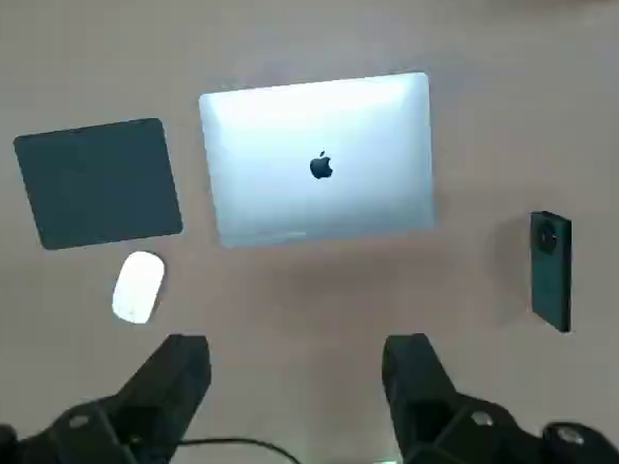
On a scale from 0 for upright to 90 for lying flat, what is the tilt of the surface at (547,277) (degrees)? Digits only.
6
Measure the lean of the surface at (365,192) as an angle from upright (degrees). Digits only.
89
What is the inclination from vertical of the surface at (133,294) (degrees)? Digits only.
89
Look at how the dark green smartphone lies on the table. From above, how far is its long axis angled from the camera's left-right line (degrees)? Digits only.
82
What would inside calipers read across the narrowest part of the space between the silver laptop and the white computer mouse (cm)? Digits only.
8.9
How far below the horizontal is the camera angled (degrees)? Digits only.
76
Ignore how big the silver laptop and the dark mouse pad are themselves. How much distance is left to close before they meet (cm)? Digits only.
5.1
